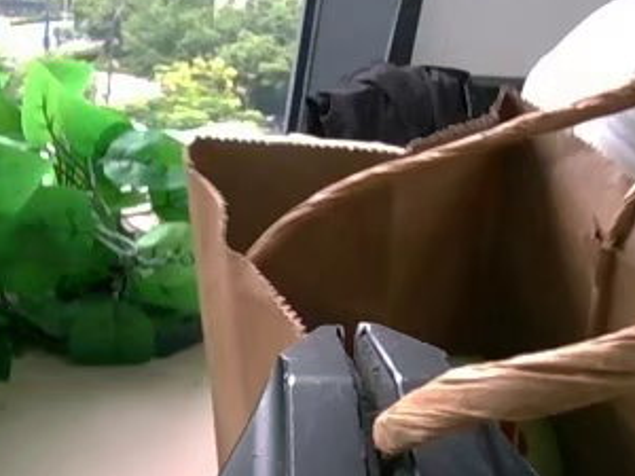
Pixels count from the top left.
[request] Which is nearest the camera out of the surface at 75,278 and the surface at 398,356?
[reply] The surface at 398,356 is nearer.
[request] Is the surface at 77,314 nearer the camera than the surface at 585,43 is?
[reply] yes
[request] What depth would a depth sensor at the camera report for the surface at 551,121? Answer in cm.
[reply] Its depth is about 21.7 cm.
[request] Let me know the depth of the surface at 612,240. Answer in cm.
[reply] 24.5 cm, roughly.
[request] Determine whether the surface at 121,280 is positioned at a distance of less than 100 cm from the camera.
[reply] yes
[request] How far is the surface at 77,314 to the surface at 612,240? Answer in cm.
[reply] I'd say 25.3 cm.
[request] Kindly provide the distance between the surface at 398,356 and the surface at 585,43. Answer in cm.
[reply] Around 87.3 cm, point to point.
